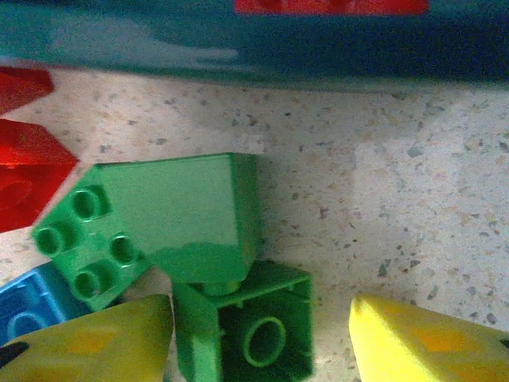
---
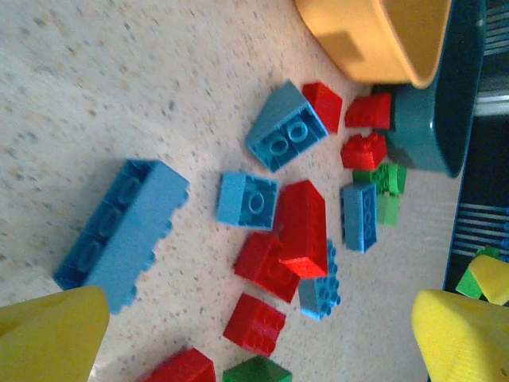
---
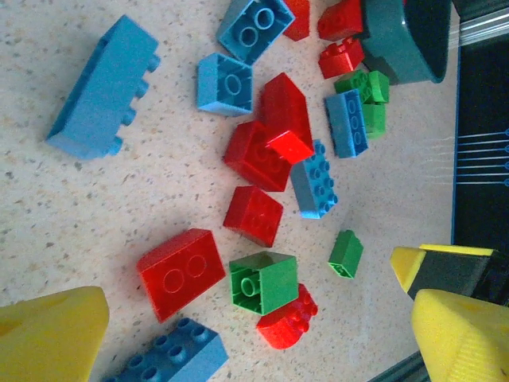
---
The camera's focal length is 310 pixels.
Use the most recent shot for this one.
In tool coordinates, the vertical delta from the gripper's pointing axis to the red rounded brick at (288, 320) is 127 millimeters down.
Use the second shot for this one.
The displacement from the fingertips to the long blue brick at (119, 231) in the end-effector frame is 55 millimeters to the left, 3 millimeters up and 32 millimeters forward.
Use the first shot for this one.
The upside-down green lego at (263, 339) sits 9 millimeters from the gripper's fingertips.
